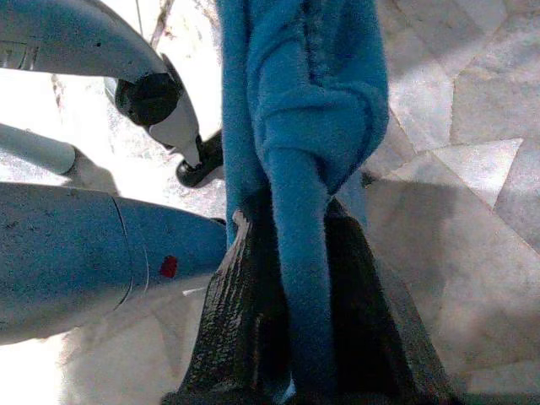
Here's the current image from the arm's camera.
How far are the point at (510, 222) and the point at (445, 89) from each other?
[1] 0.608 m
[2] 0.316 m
[2]
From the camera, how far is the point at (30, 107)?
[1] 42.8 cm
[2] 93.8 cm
[2]
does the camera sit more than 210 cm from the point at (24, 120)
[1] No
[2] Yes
[1]
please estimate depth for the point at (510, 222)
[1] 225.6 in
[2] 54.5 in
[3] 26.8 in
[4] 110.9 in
[3]
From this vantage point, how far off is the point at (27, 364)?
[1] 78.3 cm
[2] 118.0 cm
[1]
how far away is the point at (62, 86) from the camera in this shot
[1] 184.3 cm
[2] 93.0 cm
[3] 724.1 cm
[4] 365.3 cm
[2]
